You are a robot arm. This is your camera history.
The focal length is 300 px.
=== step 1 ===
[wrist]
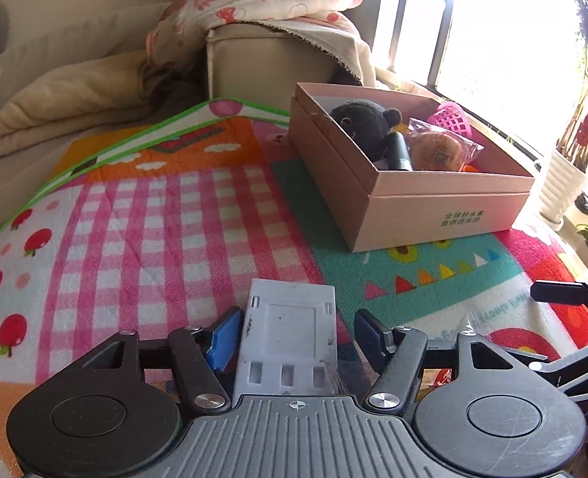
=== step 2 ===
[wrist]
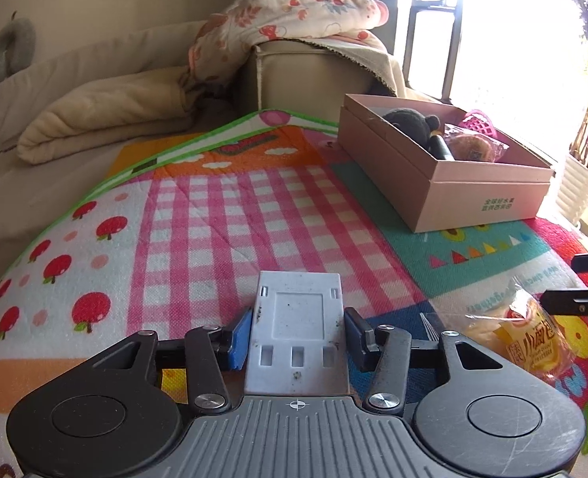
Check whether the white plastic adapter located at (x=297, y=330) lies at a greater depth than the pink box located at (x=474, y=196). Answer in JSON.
{"estimate": false}

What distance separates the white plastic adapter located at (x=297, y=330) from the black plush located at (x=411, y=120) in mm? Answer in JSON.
{"estimate_mm": 250}

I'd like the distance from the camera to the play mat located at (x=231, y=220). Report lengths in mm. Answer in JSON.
{"estimate_mm": 238}

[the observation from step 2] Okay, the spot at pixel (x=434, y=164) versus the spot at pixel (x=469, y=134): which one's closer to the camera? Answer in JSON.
{"estimate": "spot at pixel (x=434, y=164)"}

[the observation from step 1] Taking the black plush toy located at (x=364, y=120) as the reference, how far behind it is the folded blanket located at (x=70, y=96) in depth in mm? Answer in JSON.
{"estimate_mm": 165}

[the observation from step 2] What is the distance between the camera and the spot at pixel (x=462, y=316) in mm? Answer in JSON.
{"estimate_mm": 171}

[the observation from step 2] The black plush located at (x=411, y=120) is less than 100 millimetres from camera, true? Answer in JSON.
{"estimate": false}

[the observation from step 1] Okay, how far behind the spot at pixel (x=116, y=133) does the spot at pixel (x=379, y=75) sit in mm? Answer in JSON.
{"estimate_mm": 2404}

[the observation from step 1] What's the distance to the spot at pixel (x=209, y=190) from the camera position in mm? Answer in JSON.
{"estimate_mm": 250}

